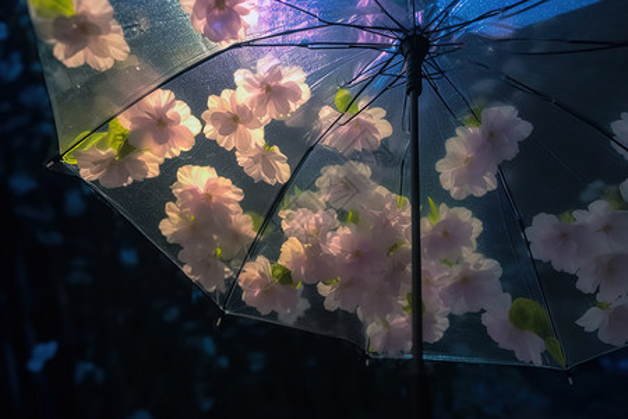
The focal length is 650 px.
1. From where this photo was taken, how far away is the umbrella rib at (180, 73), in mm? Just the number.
850
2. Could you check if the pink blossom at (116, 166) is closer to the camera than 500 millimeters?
no
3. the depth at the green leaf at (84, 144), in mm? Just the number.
848
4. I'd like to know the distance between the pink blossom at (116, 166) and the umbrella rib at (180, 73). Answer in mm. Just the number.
151
